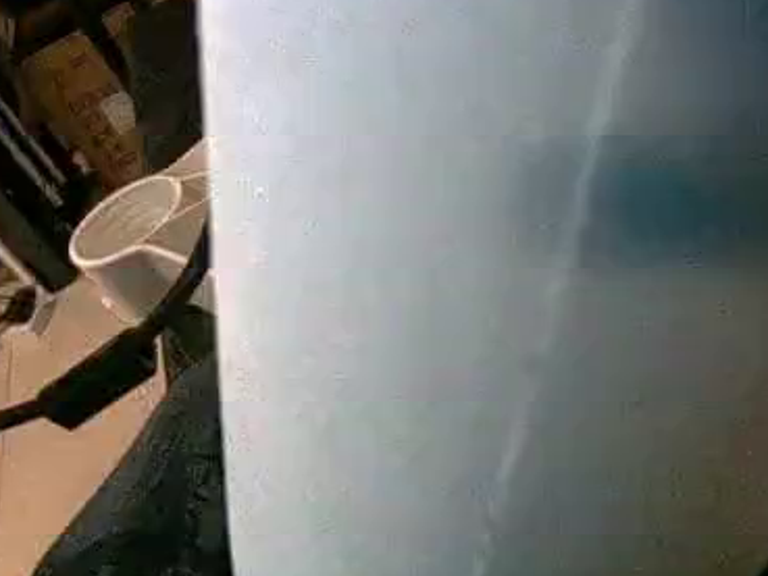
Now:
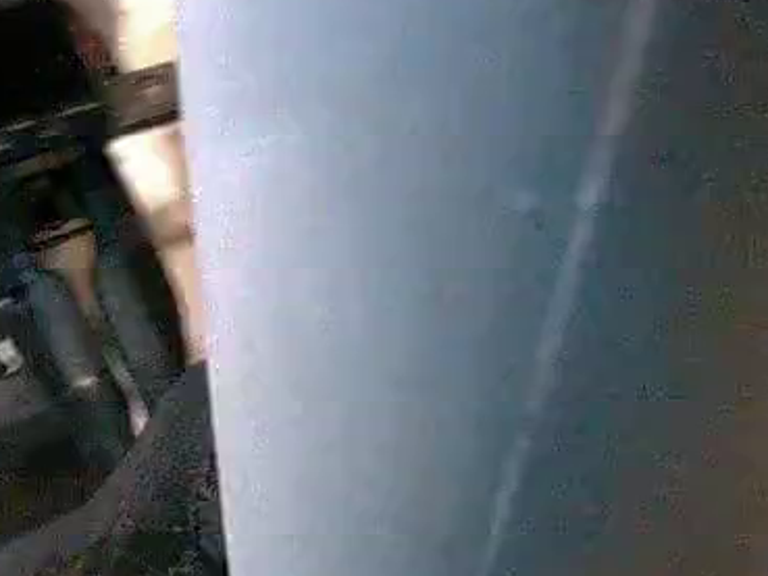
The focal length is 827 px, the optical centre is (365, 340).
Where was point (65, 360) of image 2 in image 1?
hidden
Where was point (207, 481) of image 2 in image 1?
on the gripper
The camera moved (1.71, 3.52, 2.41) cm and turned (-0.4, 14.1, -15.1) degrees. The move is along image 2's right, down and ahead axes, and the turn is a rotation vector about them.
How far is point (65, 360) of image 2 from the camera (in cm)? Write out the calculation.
Same point in image 1: hidden, so can't triangulate
Depth by eye ≈ 19.3 cm
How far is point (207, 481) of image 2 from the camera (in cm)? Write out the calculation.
Same point in image 1: it moves with the camera, so can't triangulate
Depth by eye ≈ 8.3 cm
